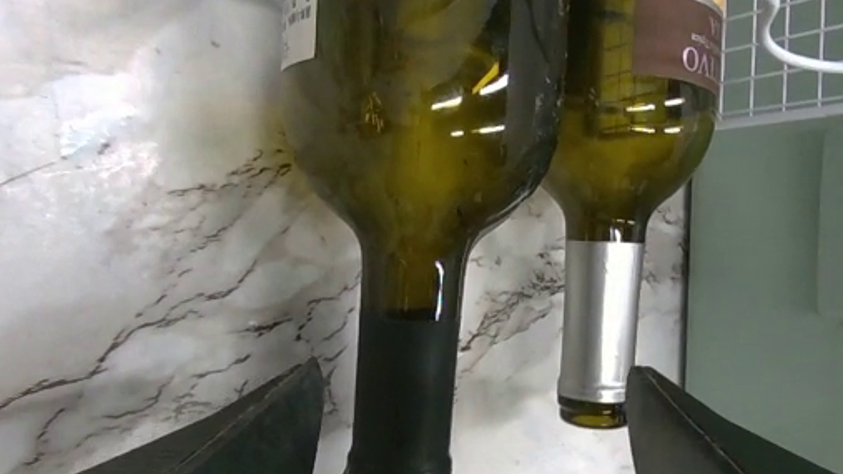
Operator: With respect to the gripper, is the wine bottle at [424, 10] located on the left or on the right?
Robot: Left.
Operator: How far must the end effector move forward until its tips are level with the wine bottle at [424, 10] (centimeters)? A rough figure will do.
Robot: Roughly 6 centimeters.
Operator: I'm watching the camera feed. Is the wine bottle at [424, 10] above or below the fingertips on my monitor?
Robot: Above.
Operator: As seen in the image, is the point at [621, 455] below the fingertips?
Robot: Yes.
